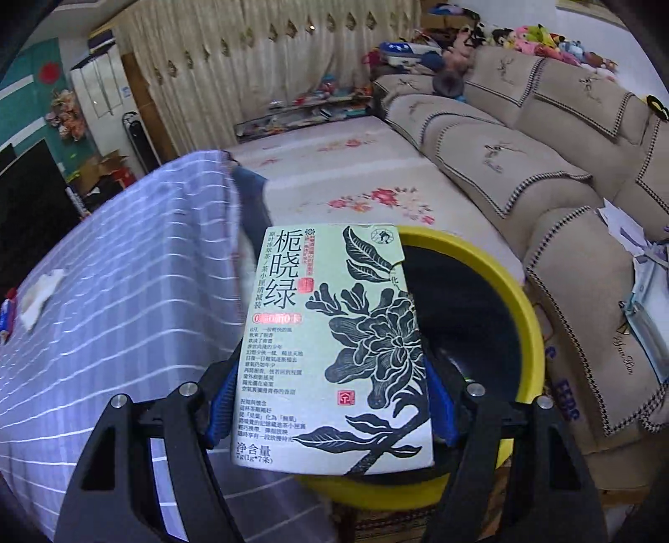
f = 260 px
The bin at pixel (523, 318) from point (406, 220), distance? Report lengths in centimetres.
roughly 89 cm
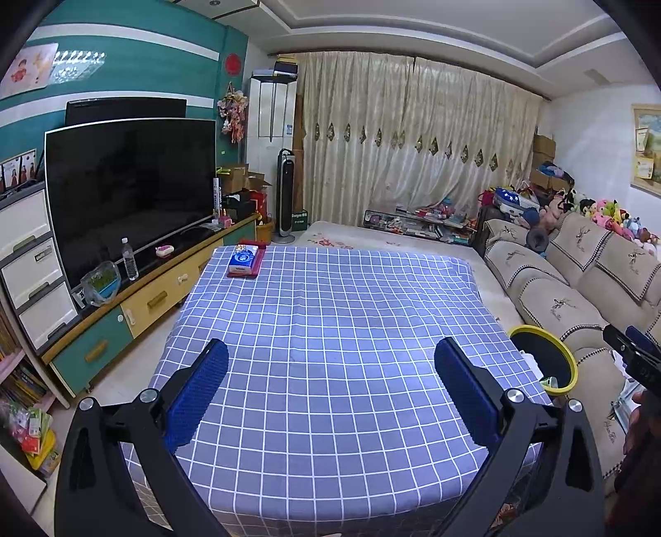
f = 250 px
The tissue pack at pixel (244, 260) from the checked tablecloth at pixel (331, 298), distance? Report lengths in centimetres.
roughly 21 cm
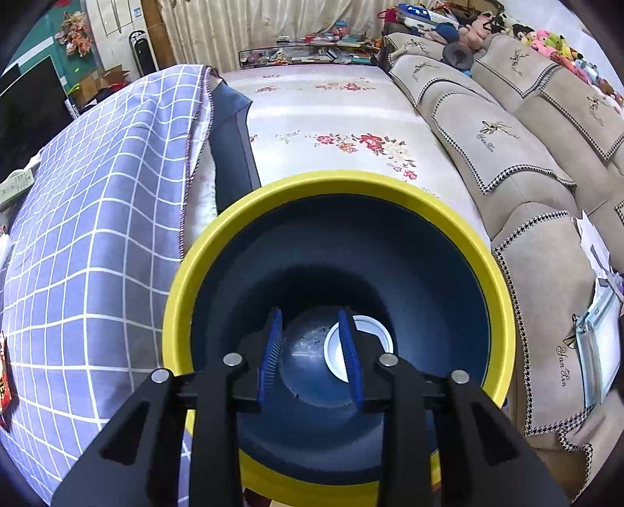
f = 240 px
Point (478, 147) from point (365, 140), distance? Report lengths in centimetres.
roughly 51 cm
